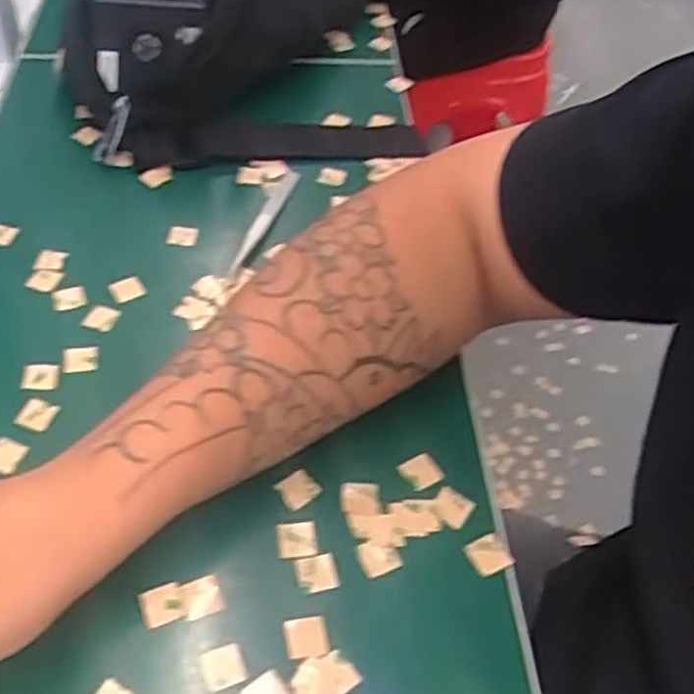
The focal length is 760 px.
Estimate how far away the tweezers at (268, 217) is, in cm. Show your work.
Edges: (292, 170), (232, 277)
Physical size parallel to the image plane ≈ 7.5 cm
Size in pixels = √((292 − 232)² + (277 − 170)²) = 123 px
Distance from the camera = focal length × physical size / size in pixels = 760 × 7.5 / 123 = 46.3 cm
